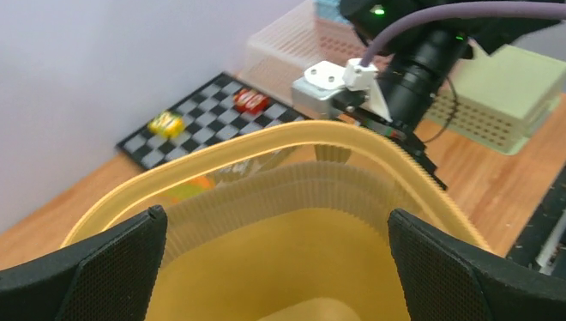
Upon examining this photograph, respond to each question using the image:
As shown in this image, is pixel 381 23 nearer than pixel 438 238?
No

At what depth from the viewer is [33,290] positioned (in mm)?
67

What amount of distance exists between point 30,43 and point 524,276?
728 millimetres

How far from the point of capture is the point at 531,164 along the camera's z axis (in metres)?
0.65

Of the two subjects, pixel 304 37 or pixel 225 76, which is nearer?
pixel 304 37

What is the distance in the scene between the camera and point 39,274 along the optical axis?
0.08 meters

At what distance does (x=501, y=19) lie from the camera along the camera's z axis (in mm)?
295

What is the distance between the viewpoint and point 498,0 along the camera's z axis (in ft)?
0.96

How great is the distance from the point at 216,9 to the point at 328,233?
2.122 ft

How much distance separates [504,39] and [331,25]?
17.35 inches

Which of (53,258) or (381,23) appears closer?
(53,258)

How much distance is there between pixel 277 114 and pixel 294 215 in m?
0.46

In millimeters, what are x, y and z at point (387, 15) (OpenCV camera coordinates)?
(85, -118, 304)

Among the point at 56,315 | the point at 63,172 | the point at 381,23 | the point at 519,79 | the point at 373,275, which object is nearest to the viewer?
the point at 56,315

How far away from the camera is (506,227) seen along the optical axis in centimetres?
58.0

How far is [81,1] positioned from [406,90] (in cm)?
57.7

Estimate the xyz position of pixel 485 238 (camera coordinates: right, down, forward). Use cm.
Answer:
(31.3, 12.0, 57.2)

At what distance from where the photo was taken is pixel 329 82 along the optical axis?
0.29m

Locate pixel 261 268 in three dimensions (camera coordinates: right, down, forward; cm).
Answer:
(-2.4, 11.7, 40.0)

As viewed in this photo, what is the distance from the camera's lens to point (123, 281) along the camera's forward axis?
4.18 inches

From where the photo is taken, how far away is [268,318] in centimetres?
46.2

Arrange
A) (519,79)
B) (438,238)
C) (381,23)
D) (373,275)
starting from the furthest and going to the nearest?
(519,79) > (373,275) > (381,23) > (438,238)

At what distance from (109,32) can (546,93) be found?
2.627 ft
